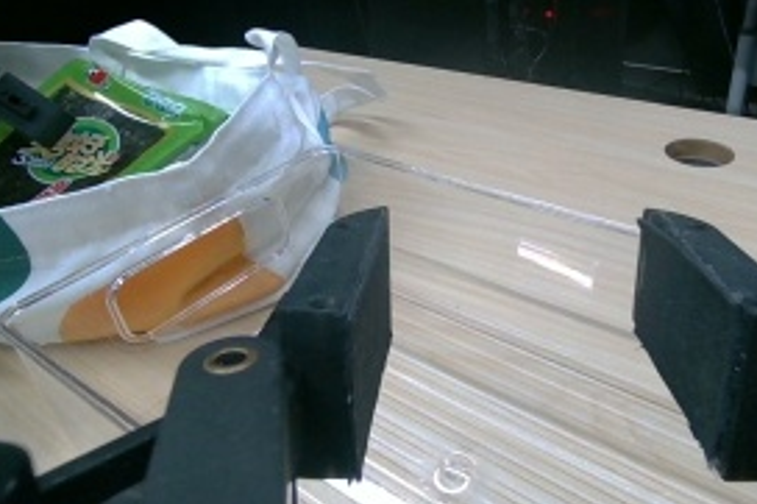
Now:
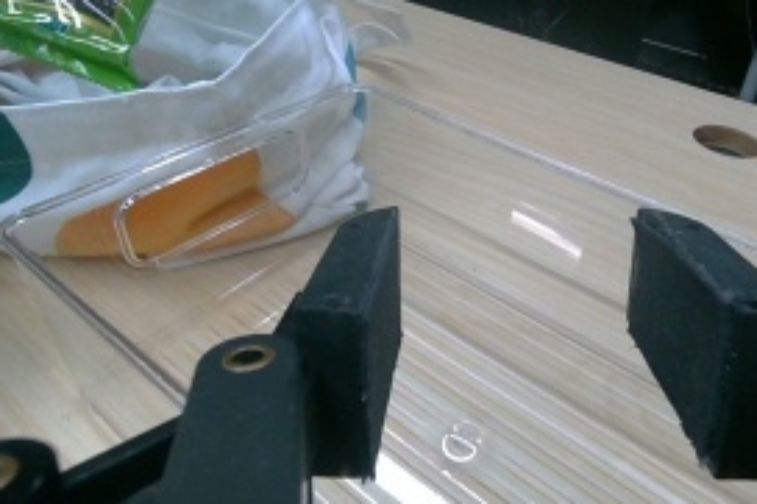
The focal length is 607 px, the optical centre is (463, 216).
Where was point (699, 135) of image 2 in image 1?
[671, 150]
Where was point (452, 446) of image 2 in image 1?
[444, 479]
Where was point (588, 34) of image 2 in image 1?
[571, 66]
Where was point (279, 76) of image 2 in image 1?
[251, 149]
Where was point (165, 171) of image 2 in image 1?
[152, 248]
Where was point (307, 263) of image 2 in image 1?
hidden
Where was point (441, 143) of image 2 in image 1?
[421, 190]
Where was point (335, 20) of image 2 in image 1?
[304, 90]
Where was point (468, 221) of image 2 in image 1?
[451, 261]
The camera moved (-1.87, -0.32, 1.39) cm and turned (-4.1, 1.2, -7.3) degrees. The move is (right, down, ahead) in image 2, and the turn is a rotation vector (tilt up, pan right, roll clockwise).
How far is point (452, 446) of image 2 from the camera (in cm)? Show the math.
Match in image 1: (444, 479)
Lens distortion: small
Corrected for the turn = (444, 479) rotated by (4.1, -1.2, 7.3) degrees = (402, 424)
Disparity in x = 402 − 452 = -50 px
Pixels from centre = 402 − 463 = -61 px
Depth = (focal length × move right − pixels from centre × move ahead) ÷ disparity = (607 × (-1.87) − (-61) × 1.39) ÷ (-50) = (-1135.09 − (-84.79)) ÷ (-50) = -1050.3 ÷ (-50) = 21.0 cm
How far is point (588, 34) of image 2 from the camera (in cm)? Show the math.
Match in image 1: (571, 66)
Lens distortion: small
Corrected for the turn = (571, 66) rotated by (4.1, -1.2, 7.3) degrees = (581, 34)
Disparity in x = 581 − 588 = -7 px, too small to triangulate
Depth ≈ 201.8 cm
